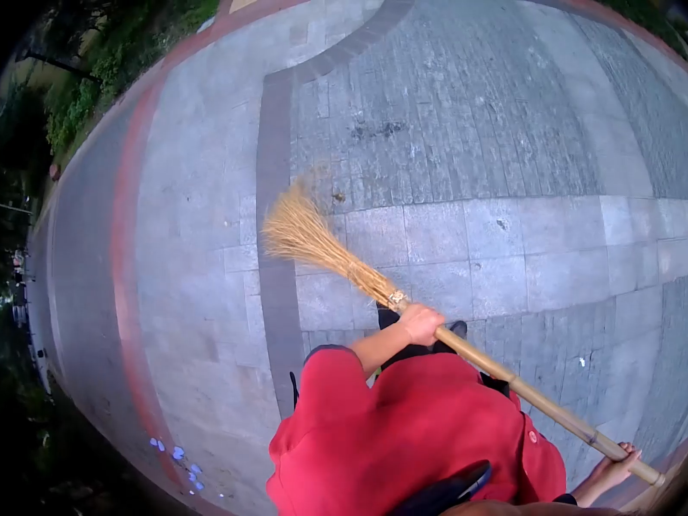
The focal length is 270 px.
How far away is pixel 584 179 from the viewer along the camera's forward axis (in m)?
1.002

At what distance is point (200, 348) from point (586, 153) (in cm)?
293.4

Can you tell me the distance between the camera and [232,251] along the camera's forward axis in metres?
1.584

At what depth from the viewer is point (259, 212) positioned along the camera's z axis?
1.549m

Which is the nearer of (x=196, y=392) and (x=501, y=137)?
(x=501, y=137)

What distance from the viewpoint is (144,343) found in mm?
2030

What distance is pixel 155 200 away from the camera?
1.909m

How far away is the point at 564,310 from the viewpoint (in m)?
1.033

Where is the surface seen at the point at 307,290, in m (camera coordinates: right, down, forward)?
(-0.200, 0.176, 1.426)

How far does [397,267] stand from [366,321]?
315mm

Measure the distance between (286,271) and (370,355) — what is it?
1.086 metres

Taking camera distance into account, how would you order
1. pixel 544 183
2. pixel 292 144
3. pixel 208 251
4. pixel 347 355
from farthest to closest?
pixel 208 251 > pixel 292 144 > pixel 544 183 > pixel 347 355

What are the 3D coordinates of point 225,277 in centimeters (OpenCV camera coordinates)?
(-77.0, 12.4, 158.9)

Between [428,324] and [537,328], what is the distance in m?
1.002

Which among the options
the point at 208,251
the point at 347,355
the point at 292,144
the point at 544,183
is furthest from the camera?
the point at 208,251

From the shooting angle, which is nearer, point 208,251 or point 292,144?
point 292,144

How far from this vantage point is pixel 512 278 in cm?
112.4

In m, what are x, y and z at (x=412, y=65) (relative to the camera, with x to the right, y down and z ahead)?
(0.413, -1.225, 1.311)

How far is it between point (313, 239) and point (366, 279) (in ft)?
0.947

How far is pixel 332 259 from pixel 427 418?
0.620 meters

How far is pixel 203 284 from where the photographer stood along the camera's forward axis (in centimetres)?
164.7

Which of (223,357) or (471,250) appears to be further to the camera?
(223,357)

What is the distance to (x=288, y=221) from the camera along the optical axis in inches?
40.01
